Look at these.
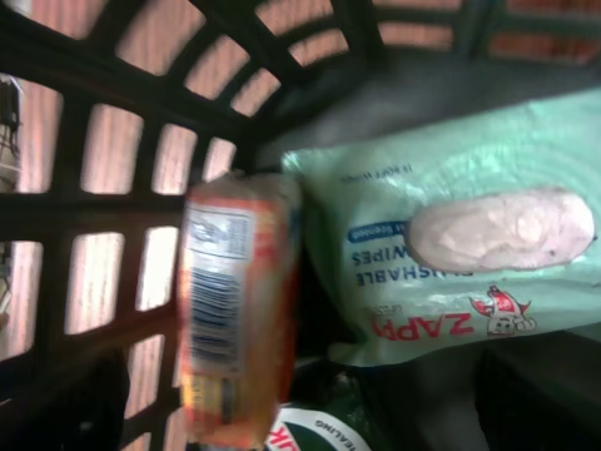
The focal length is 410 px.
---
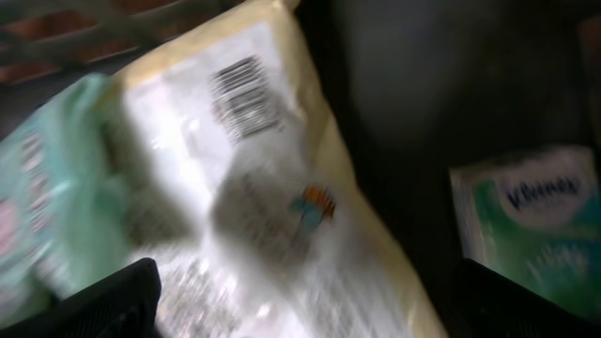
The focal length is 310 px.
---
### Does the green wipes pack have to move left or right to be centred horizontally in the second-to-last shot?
left

